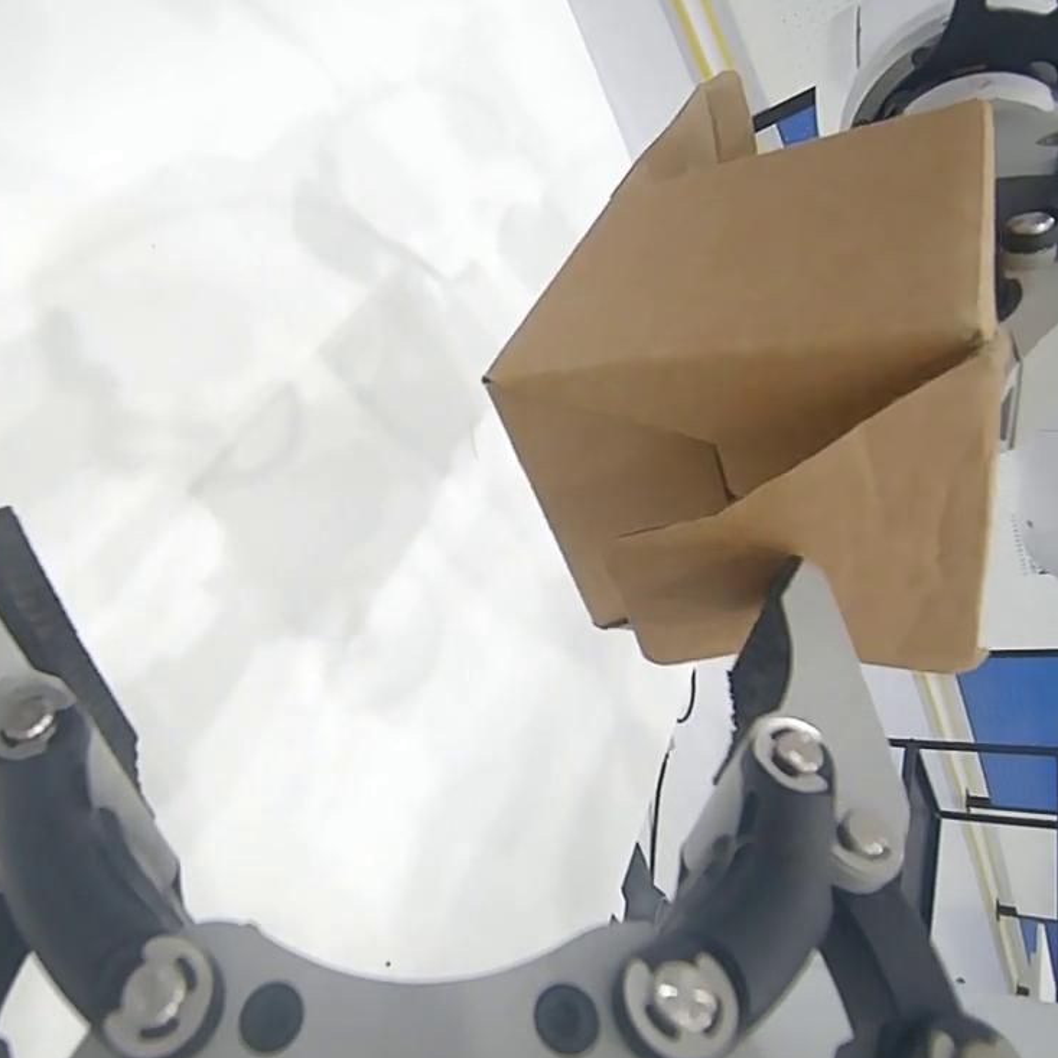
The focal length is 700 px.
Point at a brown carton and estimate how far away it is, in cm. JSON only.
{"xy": [767, 358], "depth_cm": 10.1}
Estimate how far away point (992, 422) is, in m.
0.093
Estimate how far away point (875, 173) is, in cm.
12.0
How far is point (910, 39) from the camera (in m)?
0.216
